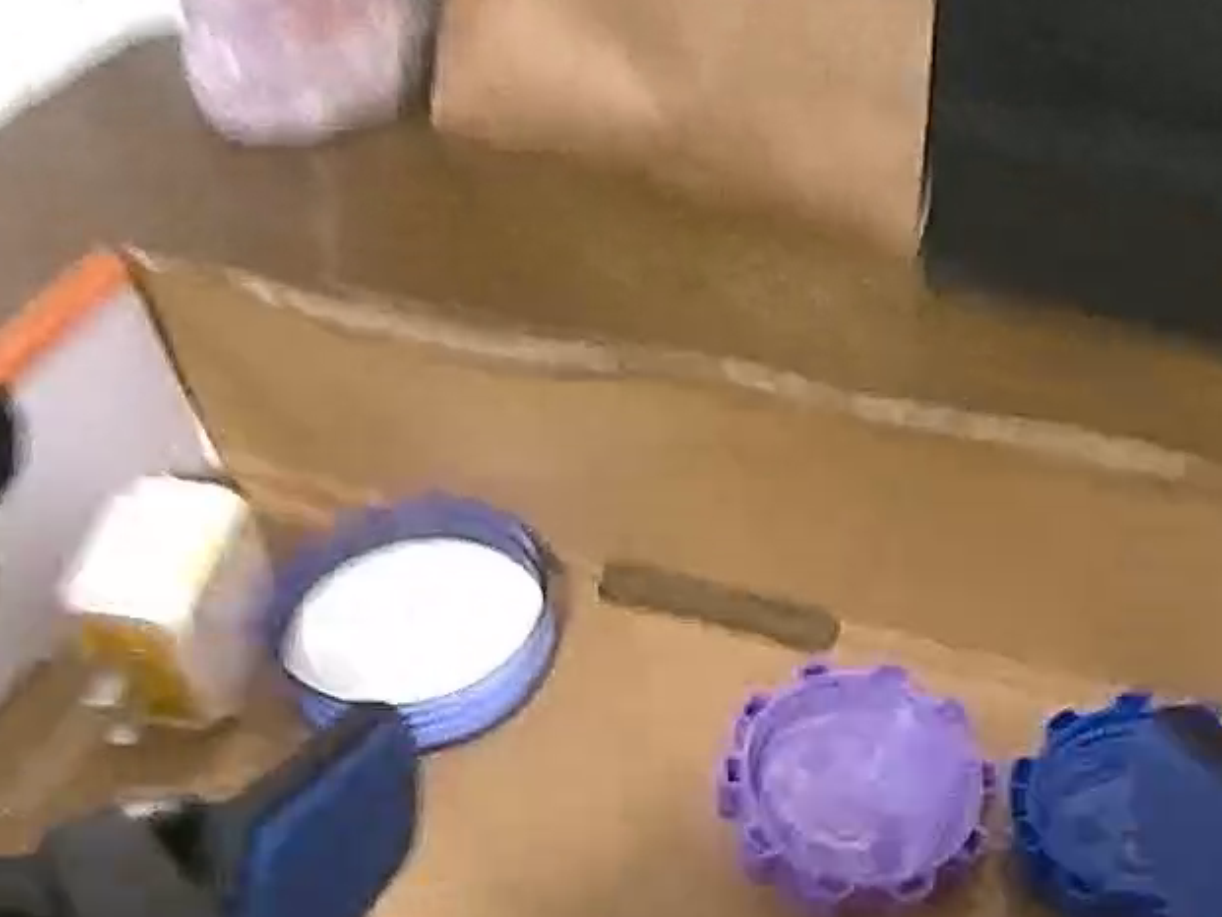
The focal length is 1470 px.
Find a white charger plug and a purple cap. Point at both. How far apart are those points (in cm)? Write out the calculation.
White charger plug: at (158, 571), depth ~ 30.5 cm
Purple cap: at (856, 788), depth ~ 27.9 cm
Offset across the image ~ 15.8 cm
Depth offset = 30.5 - 27.9 = 2.6 cm
Straight-line distance = sqrt(offset across the image**2 + depth offset**2) = sqrt(15.8**2 + 2.6**2) = 16.0 cm
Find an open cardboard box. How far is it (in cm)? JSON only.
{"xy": [778, 424], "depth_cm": 31.0}
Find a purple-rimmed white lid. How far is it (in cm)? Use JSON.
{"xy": [414, 611], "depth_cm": 33.8}
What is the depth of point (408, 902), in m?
0.284
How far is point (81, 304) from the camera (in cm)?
33.9
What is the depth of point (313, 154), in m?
0.547
